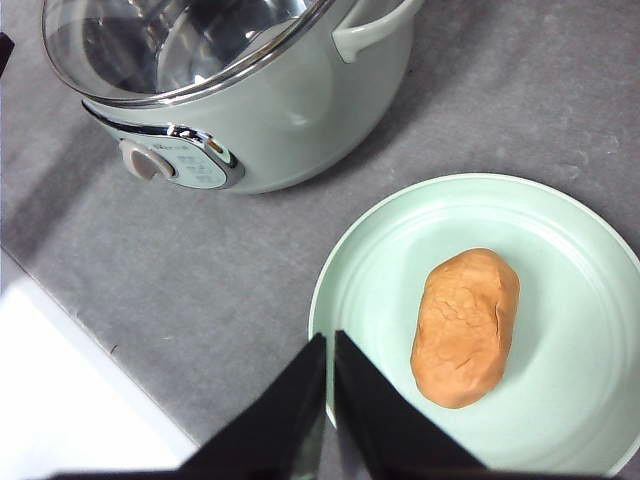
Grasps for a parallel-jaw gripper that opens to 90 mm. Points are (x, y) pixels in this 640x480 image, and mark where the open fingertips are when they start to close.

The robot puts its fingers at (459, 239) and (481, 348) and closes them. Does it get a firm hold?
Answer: No

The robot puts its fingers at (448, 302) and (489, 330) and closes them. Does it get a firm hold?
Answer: No

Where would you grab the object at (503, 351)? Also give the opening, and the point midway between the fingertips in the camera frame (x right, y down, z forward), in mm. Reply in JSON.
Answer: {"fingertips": [[403, 313], [533, 342]], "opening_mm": 72, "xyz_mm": [79, 51, 262]}

